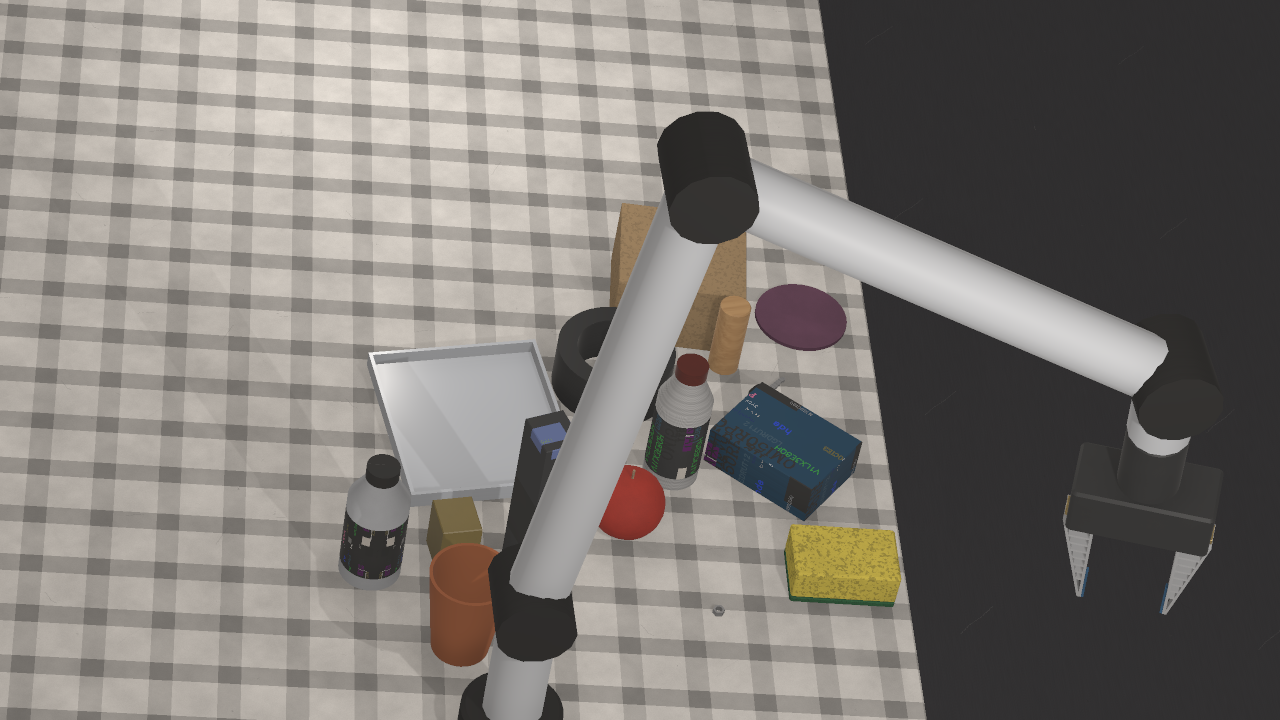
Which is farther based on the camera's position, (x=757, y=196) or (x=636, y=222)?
(x=636, y=222)

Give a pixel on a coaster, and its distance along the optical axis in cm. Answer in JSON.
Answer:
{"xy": [800, 317], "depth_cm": 361.6}

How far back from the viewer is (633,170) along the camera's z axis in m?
3.745

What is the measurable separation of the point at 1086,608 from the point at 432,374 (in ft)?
3.915

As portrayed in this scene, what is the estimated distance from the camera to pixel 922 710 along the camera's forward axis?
3.272 m

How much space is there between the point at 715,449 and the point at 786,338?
0.650 ft

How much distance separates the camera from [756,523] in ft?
11.184

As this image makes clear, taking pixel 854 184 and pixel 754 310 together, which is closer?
pixel 754 310

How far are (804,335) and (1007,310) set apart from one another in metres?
0.787

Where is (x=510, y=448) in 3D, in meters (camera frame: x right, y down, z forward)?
(-0.121, 0.083, 3.427)

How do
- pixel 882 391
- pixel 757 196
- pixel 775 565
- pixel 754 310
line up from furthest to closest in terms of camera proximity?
pixel 882 391
pixel 754 310
pixel 775 565
pixel 757 196

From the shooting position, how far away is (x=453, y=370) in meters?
3.491

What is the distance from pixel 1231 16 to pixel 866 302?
0.897 m

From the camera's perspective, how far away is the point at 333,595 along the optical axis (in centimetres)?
326.7

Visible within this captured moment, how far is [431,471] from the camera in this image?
11.125 feet

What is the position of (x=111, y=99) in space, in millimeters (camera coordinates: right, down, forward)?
(-534, -263, 3704)

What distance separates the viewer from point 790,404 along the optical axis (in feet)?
11.377

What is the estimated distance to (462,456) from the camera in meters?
3.411

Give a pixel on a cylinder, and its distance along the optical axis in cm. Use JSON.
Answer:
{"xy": [729, 335], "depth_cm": 350.8}
